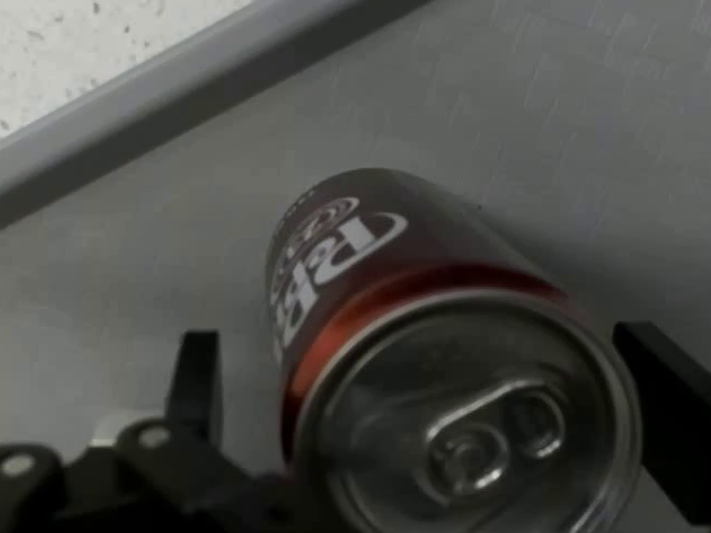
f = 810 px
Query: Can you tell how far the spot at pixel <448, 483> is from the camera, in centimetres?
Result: 14.0
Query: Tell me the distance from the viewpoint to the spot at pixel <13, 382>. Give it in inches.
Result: 8.7
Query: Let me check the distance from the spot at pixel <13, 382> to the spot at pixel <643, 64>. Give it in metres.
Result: 0.192
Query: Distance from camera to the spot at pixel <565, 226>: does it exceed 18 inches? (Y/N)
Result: N
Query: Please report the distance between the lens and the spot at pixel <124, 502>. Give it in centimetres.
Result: 10.7
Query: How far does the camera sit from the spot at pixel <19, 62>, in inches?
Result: 7.9
